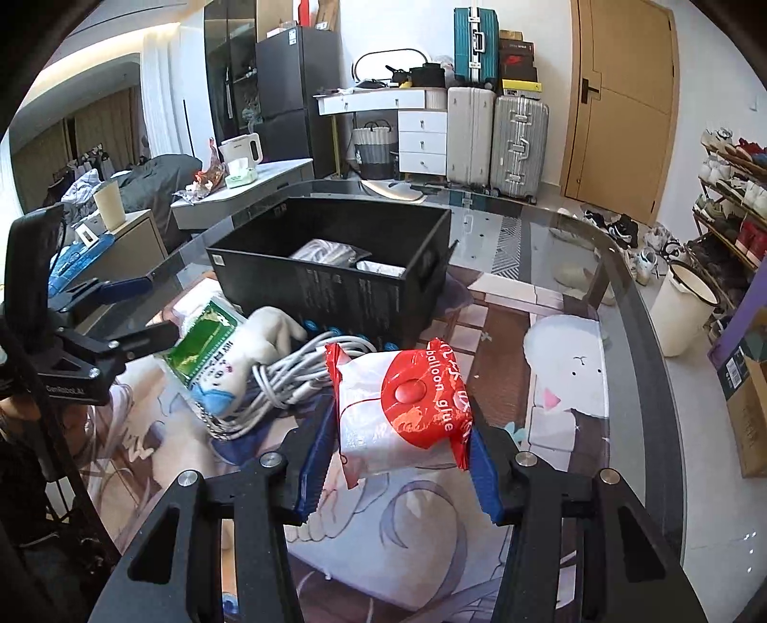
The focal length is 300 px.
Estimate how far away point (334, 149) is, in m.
2.100
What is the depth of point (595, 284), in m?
0.301
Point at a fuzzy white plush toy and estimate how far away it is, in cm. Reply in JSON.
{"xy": [262, 338], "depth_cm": 17.5}
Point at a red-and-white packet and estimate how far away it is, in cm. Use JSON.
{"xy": [403, 403], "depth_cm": 10.1}
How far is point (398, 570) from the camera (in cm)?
11.0
